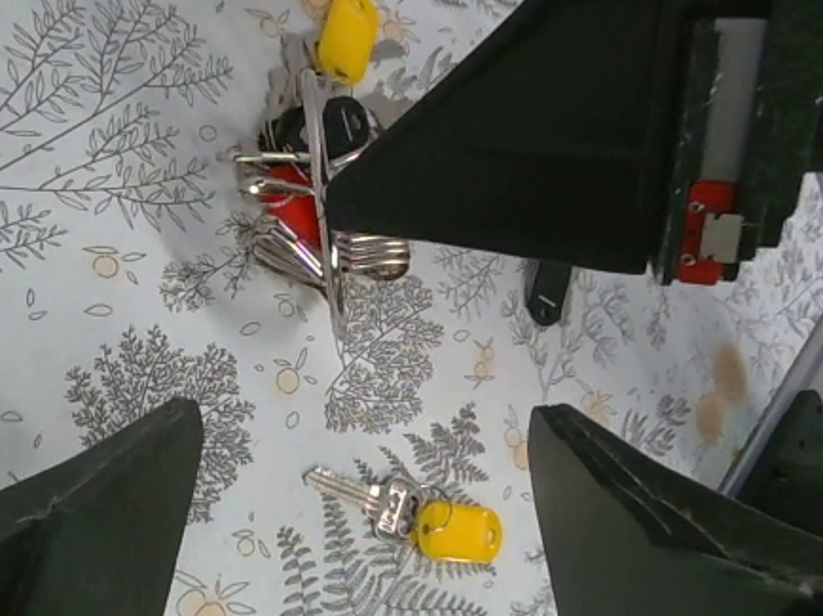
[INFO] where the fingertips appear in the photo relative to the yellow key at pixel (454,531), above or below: Above
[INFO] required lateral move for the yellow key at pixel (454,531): Right
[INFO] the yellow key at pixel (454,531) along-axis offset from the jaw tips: 4 cm
